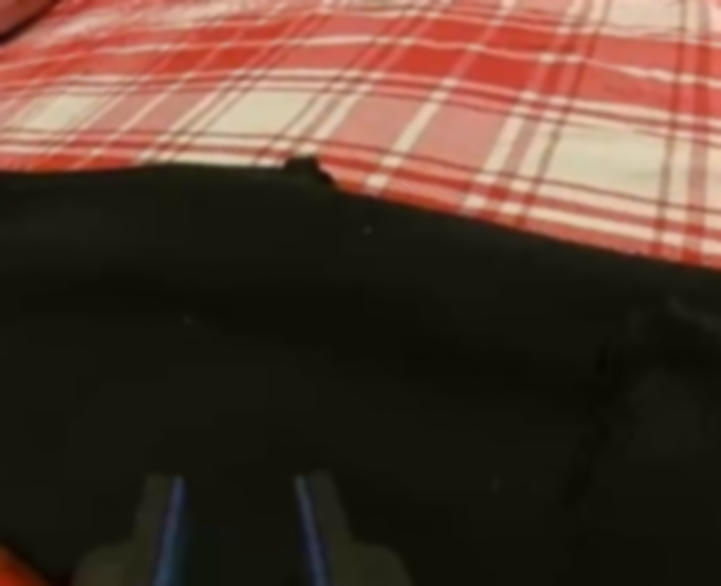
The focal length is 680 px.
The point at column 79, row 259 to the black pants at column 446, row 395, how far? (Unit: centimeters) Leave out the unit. 13.9
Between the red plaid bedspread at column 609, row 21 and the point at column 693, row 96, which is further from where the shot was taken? red plaid bedspread at column 609, row 21
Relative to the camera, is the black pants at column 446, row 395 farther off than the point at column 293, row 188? no
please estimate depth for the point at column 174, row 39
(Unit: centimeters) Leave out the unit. 44.8
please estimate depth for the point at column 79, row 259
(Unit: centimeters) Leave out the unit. 22.7
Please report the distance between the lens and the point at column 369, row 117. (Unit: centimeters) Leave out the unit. 29.8
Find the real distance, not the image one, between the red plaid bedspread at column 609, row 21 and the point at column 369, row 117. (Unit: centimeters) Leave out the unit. 16.3
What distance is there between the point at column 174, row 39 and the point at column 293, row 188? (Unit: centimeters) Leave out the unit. 29.1
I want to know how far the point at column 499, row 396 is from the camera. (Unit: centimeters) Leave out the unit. 16.7
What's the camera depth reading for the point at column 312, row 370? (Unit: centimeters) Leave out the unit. 18.5
